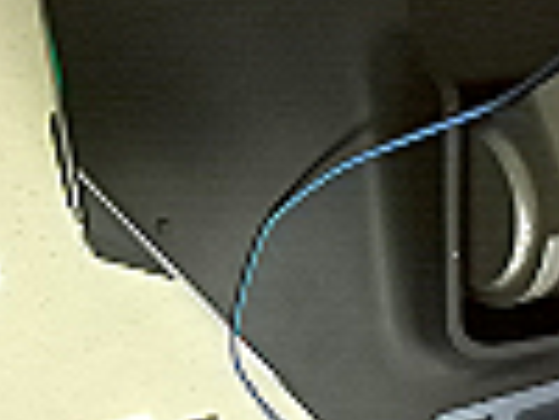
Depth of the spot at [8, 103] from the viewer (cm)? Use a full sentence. The spot at [8, 103] lies at roughly 58.3 centimetres from the camera.
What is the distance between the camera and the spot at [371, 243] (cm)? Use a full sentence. In this image, the depth of the spot at [371, 243] is roughly 34.0 centimetres.
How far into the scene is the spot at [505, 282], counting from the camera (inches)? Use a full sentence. The range from the camera to the spot at [505, 282] is 11.6 inches.
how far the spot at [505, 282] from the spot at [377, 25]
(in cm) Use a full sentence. The direct distance between the spot at [505, 282] and the spot at [377, 25] works out to 18.0 centimetres.
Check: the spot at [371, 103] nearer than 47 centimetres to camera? yes
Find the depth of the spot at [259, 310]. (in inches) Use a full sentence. In camera coordinates, the spot at [259, 310] has a depth of 13.1 inches.
